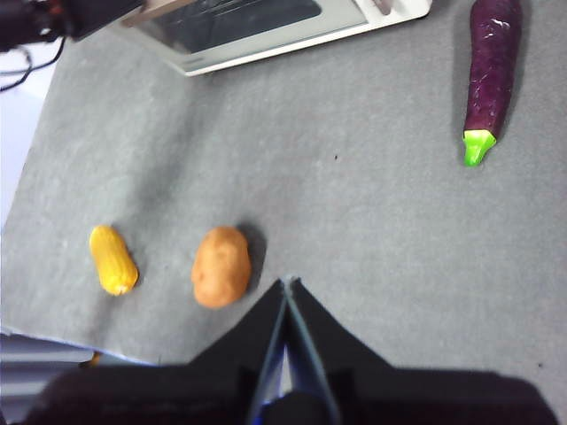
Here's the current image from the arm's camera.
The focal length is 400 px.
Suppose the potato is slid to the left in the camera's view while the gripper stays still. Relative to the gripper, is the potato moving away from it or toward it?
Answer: away from it
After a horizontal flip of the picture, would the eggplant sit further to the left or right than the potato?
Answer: left
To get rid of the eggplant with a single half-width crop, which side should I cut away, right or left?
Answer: right
